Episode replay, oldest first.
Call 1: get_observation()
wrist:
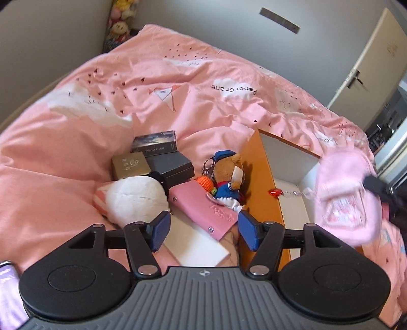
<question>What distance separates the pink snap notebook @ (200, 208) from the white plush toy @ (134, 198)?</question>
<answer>about 3.7 inches</answer>
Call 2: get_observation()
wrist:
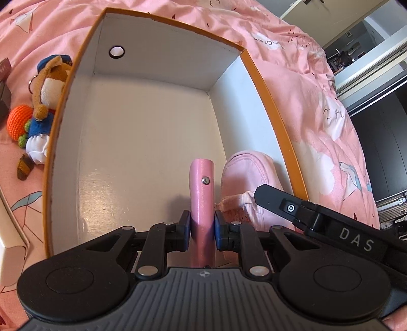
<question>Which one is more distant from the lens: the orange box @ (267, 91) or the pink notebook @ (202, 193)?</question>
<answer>the orange box</answer>
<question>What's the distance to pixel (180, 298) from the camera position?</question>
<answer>about 1.8 inches</answer>
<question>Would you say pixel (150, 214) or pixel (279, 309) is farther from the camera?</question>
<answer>pixel (150, 214)</answer>
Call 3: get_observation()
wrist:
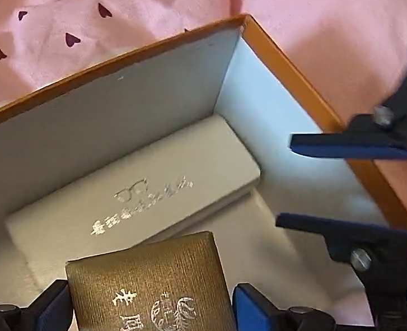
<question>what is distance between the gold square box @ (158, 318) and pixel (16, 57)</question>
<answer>about 9.1 inches</answer>
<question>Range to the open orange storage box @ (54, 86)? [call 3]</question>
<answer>about 6.9 inches</answer>
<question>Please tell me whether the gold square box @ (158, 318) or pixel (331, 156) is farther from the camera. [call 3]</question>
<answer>pixel (331, 156)</answer>
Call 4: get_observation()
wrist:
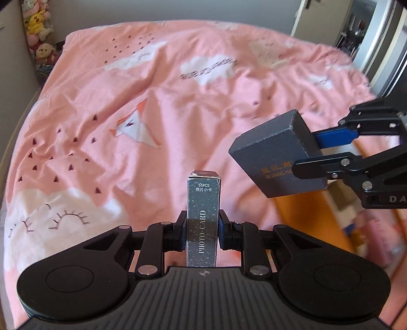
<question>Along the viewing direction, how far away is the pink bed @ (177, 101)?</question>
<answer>about 16.0 inches</answer>
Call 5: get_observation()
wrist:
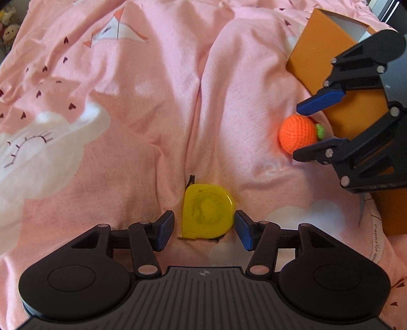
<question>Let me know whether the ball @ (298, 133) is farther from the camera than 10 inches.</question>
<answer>no</answer>
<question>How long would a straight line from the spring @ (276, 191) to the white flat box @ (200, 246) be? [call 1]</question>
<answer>about 5.2 inches</answer>
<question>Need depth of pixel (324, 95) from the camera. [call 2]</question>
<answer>about 18.9 inches</answer>
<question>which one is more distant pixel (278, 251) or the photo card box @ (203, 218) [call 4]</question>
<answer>the photo card box @ (203, 218)</answer>
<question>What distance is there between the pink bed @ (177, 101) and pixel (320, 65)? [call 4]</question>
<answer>about 35.6 inches</answer>
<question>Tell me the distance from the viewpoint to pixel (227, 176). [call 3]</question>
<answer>about 10.7 inches</answer>
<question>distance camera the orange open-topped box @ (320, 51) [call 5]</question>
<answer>about 6.6 inches</answer>
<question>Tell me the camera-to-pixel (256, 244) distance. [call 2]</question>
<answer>about 3.1 inches</answer>
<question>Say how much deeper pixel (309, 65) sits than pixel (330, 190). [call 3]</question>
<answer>about 2.1 inches</answer>
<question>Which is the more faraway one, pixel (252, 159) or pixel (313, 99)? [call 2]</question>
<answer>pixel (313, 99)</answer>
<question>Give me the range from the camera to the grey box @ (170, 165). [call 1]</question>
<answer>about 13.0 inches</answer>
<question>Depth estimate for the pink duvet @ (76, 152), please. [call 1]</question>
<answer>about 9.0 inches</answer>
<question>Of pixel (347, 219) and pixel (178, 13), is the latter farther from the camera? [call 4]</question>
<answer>yes</answer>
